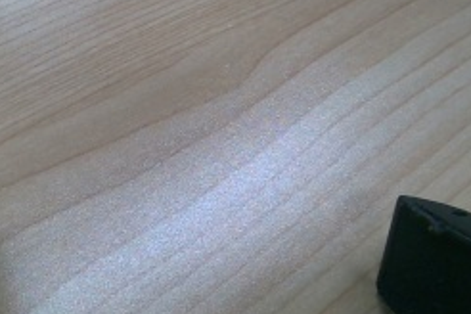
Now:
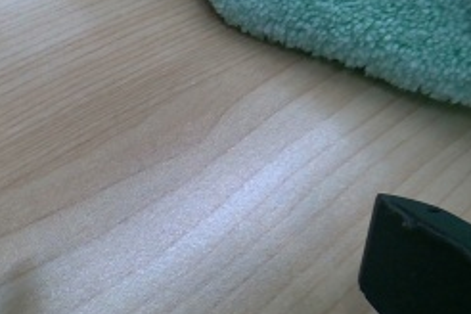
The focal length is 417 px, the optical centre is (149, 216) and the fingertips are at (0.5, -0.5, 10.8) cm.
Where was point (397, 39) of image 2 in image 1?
out of view
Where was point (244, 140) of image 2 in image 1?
[286, 84]
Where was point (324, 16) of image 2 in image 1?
out of view
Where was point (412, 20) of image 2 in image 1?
out of view
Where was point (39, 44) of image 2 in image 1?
out of view
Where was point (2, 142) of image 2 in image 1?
[25, 81]
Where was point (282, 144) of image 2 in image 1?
[326, 90]
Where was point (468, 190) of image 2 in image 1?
out of view
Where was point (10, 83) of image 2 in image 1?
[34, 22]
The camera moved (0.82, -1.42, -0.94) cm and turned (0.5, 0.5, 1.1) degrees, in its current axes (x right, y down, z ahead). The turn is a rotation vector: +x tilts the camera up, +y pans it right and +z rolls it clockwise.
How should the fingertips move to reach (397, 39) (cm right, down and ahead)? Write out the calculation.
In image 1: out of view, so can't triangulate
Estimated depth ≈ 13.3 cm
Right of the camera = (x - centre x) · depth / focal length = (397 - 149) · 13.3 / 417 = 7.9 cm
Down from the camera = (y - centre y) · depth / focal length = (39 - 216) · 13.3 / 417 = -5.6 cm
Offset = (right, down, depth) - fingertips = (7.9, -5.6, 13.3) - (0.5, -0.5, 10.8) = (7.4, -5.1, 2.5) cm
If I closed now, would that point be between the fingertips? no
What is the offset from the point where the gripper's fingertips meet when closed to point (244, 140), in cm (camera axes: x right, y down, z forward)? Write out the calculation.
In image 1: (286, 84)
Lens distortion: small
With the camera's turn undone = (286, 84) rotated by (-0.5, -0.5, -1.1) degrees = (279, 86)
Disparity in y = 86 - 140 = -54 px
Pixels from centre = 86 - 216 = -130 px
Depth = (focal length · move down - pixels from centre · move ahead) / disparity = (417 · (-1.42) - (-130) · (-0.94)) / (-54) = (-592.14 - 122.2) / (-54) = -714.34 / (-54) = 13.2 cm
Right of the camera = (x - centre x) · depth / focal length = (244 - 149) · 13.2 / 417 = 3.0 cm
Down from the camera = (y - centre y) · depth / focal length = (140 - 216) · 13.2 / 417 = -2.4 cm
Offset = (right, down, depth) - fingertips = (3.0, -2.4, 13.2) - (0.5, -0.5, 10.8) = (2.5, -1.9, 2.4) cm
If I closed now, would that point be between the fingertips? no
